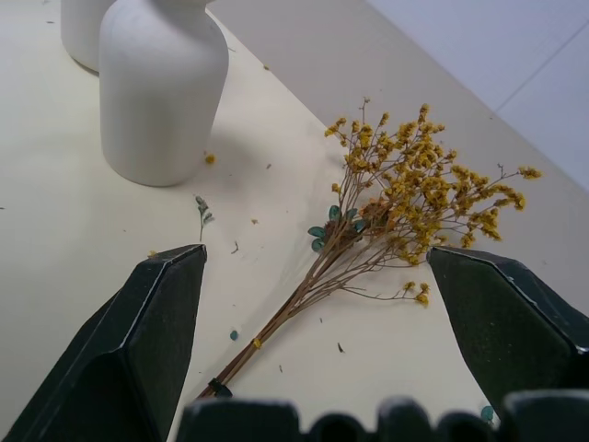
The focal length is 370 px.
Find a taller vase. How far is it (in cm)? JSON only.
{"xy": [164, 55], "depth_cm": 20.1}
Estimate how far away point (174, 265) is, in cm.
7.8
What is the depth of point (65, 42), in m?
0.314
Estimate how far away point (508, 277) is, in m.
0.072
